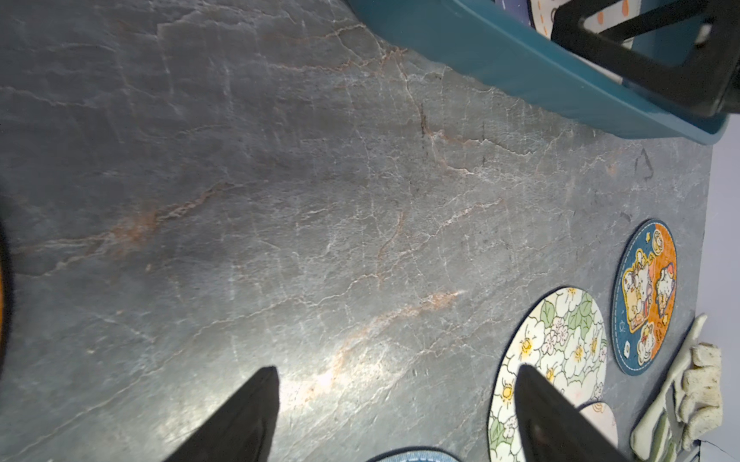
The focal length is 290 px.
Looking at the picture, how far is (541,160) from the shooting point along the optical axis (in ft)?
0.743

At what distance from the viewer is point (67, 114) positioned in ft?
0.363

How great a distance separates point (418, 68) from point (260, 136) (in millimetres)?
98

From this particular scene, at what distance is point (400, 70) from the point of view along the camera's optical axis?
0.163 metres

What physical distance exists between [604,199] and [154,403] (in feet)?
1.209

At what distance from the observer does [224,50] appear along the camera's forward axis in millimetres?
127

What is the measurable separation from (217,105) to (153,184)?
0.040m

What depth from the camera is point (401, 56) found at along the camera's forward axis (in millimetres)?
163

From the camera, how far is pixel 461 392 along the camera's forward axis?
0.696 feet

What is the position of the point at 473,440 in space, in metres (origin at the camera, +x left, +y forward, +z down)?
(-0.080, 0.224, 0.149)

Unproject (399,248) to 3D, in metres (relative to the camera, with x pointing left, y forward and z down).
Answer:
(-0.018, 0.177, 0.010)

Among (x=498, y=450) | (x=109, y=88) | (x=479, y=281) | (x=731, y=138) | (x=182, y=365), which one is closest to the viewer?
(x=109, y=88)

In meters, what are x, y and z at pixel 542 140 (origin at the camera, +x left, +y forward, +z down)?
(-0.140, 0.225, -0.069)

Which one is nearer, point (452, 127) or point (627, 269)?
point (452, 127)

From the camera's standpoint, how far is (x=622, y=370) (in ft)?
1.069

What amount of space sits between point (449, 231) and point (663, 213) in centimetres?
34.7

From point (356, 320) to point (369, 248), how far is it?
4.0 centimetres

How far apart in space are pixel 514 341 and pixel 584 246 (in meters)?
0.118

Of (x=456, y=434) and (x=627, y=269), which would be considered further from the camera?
(x=627, y=269)

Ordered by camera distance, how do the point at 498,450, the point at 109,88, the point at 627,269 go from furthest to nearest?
the point at 627,269 → the point at 498,450 → the point at 109,88

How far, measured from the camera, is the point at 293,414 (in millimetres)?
159

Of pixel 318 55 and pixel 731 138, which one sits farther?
pixel 731 138

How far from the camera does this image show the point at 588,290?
0.276 metres
